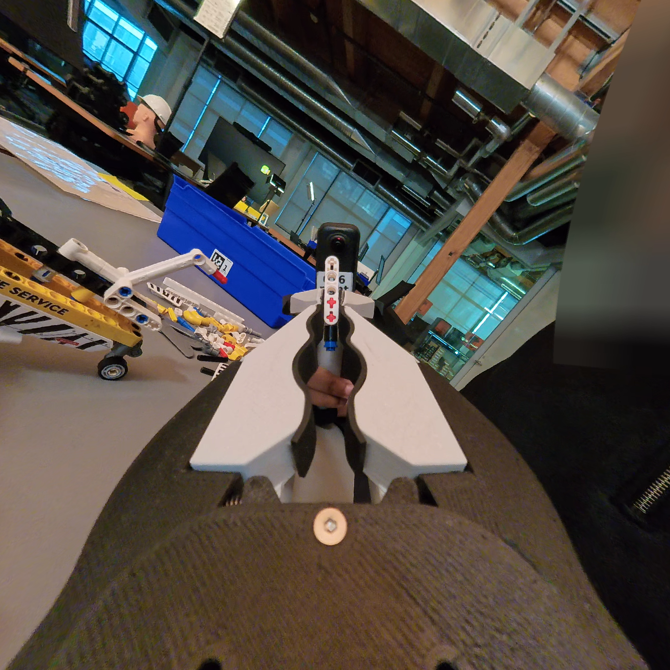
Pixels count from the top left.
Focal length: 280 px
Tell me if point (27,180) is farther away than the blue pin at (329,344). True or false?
true
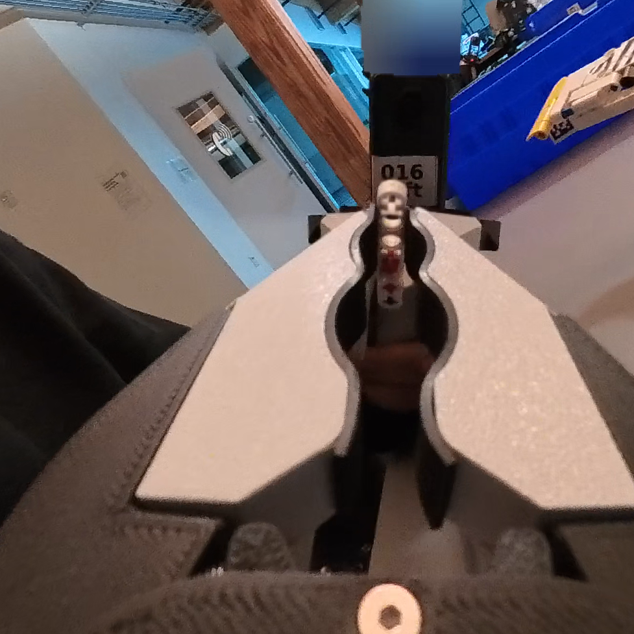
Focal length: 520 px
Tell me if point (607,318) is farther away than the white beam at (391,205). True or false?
true
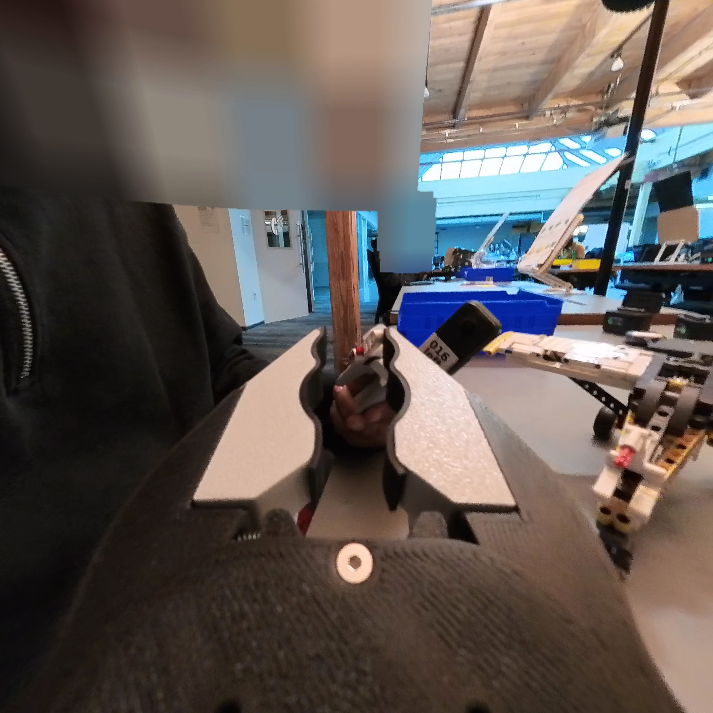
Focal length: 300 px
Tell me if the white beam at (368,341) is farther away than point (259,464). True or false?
true
